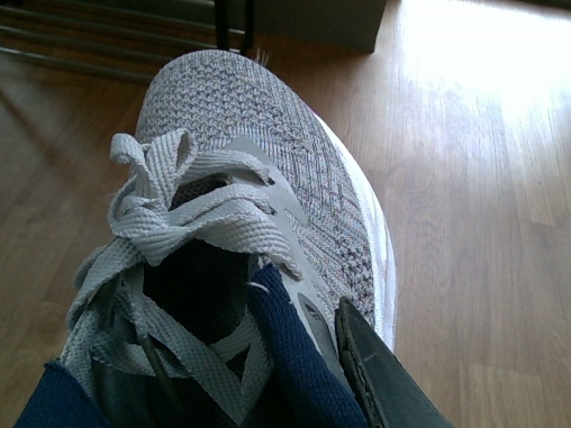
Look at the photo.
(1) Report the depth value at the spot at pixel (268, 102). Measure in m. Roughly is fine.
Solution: Its depth is about 0.18 m.
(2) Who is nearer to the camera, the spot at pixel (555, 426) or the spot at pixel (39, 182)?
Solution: Going with the spot at pixel (555, 426).
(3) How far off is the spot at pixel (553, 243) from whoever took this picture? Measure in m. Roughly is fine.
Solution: Maybe 0.72 m.
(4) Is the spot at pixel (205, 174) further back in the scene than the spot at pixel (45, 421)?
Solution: Yes
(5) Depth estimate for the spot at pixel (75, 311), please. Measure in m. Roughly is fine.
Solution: Depth: 0.10 m.
